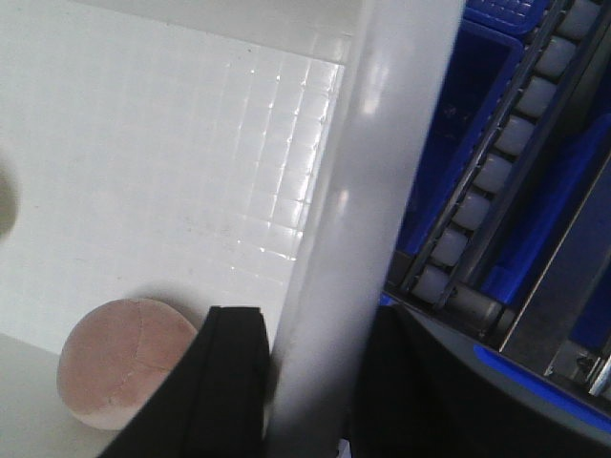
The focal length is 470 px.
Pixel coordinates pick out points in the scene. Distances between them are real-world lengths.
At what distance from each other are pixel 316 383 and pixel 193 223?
0.252 m

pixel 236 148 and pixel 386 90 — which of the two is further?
pixel 236 148

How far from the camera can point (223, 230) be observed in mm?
316

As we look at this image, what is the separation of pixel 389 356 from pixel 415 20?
58 millimetres

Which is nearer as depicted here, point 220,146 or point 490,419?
point 490,419

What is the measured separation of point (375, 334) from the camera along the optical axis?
9.3 cm

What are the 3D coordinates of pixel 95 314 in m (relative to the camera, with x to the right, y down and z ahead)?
(-0.126, 0.060, 0.285)

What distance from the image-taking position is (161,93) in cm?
31.5

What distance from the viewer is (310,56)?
29.0cm

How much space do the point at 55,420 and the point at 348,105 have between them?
28.6 cm

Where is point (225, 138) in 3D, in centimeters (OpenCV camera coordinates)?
(-5.3, -5.0, 31.0)

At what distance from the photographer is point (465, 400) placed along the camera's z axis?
0.232ft

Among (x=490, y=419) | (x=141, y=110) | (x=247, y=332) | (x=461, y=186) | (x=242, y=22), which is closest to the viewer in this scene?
(x=490, y=419)

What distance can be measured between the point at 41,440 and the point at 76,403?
0.030 m

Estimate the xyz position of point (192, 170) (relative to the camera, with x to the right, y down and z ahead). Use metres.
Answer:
(-0.076, -0.030, 0.317)

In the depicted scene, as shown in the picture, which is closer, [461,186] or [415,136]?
[415,136]

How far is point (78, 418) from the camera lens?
26.0 centimetres

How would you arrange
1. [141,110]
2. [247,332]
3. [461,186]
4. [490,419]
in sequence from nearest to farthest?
[490,419] < [247,332] < [141,110] < [461,186]

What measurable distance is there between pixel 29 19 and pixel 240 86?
0.156 metres

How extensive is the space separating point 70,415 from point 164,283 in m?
0.094

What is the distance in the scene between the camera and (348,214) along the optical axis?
7.6 cm

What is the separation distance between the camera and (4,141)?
13.42 inches

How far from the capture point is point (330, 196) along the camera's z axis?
0.076 metres
